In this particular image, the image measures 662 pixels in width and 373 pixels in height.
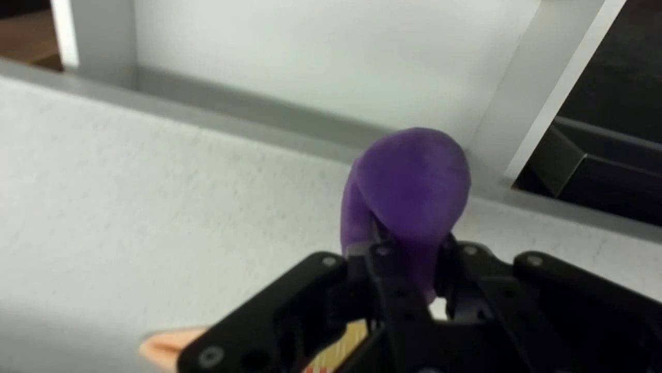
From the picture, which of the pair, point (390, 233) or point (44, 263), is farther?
point (44, 263)

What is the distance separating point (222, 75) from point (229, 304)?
0.231 meters

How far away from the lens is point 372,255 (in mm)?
125

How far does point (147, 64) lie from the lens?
39.8cm

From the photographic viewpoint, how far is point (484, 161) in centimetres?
37.4

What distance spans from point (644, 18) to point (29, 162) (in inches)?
50.14

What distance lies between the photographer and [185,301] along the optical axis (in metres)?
0.356

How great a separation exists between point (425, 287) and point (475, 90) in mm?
294

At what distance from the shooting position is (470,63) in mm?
369

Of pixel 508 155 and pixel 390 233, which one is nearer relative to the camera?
pixel 390 233

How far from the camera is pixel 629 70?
1.022m

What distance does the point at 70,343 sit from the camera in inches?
16.41

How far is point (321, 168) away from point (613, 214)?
26.6cm

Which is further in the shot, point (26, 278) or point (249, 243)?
point (26, 278)

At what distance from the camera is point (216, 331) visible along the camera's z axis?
0.091 metres

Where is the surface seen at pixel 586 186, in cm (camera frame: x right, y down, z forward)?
(21.7, 0.0, 32.5)

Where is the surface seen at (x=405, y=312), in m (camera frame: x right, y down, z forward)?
(0.018, 0.030, 0.091)

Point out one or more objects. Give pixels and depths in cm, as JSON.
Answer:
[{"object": "plushie", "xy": [416, 176], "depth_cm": 13.5}, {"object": "drawer floor", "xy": [331, 57], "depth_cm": 37.8}]
